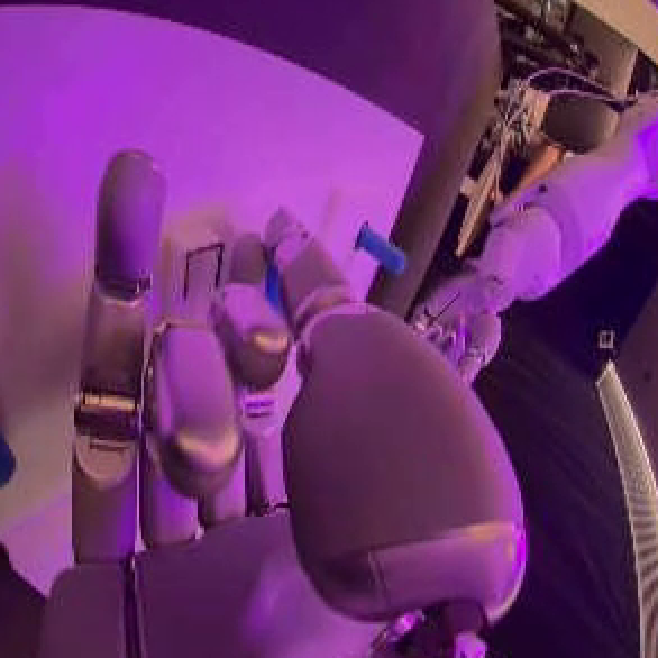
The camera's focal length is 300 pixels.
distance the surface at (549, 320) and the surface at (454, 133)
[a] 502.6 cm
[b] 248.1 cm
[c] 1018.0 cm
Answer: b
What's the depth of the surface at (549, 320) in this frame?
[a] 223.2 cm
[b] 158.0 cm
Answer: a
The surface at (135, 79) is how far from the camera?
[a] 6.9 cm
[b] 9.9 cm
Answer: a
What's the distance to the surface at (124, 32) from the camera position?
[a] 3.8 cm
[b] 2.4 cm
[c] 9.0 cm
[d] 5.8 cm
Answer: d
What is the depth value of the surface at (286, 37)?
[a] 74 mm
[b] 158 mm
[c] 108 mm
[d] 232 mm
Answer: c
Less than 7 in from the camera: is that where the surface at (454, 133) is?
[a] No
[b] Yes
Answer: a
